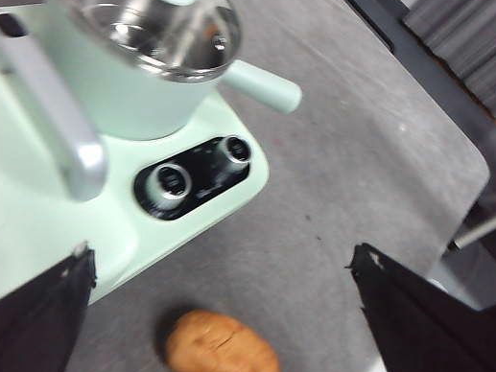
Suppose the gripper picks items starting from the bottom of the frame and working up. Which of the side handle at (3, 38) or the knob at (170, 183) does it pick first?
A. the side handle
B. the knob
B
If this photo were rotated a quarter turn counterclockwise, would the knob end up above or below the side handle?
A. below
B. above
B
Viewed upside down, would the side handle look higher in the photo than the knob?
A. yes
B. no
B
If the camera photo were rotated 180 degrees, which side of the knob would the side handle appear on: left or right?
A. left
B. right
B
